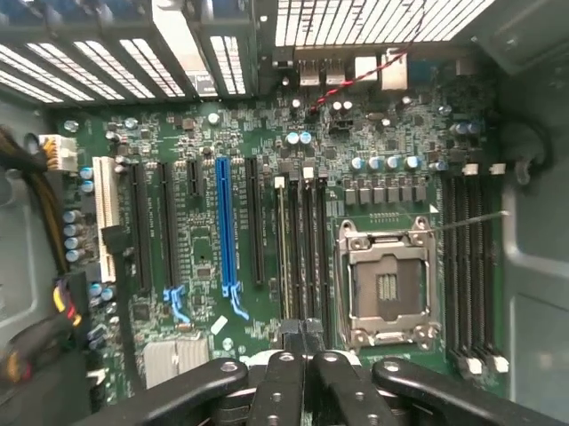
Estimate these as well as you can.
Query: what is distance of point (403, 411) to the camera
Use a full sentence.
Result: The z-distance from the camera to point (403, 411) is 95 millimetres.
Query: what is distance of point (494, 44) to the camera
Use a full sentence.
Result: The z-distance from the camera to point (494, 44) is 200 millimetres.
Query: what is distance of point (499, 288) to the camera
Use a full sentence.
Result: The z-distance from the camera to point (499, 288) is 265 millimetres.
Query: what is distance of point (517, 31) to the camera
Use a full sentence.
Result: The z-distance from the camera to point (517, 31) is 183 millimetres.
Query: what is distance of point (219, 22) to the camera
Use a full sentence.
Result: The z-distance from the camera to point (219, 22) is 144 millimetres.
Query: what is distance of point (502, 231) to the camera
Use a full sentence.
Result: The z-distance from the camera to point (502, 231) is 265 millimetres.
